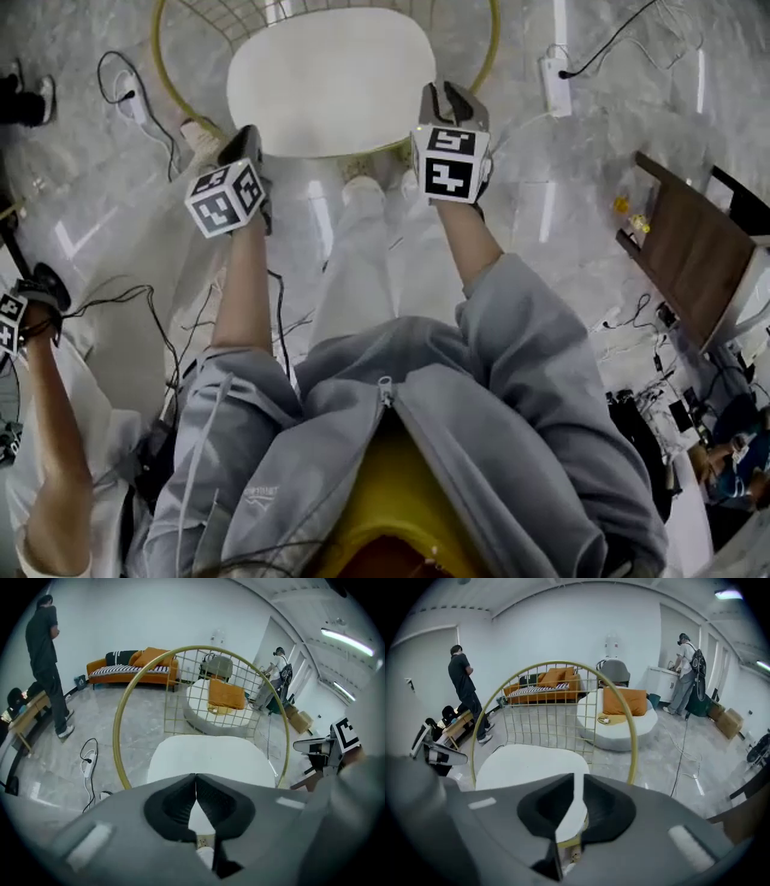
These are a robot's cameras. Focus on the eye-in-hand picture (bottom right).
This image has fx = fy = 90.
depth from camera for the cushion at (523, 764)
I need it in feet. Estimated at 1.0 ft.
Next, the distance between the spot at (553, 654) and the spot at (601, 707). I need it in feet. I get 5.6 ft.
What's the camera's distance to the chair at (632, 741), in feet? Around 0.6 ft.
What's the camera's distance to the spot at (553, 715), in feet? Looks like 4.9 ft.
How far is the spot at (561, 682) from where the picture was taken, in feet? Depth: 5.7 ft.
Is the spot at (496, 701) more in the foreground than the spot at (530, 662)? No
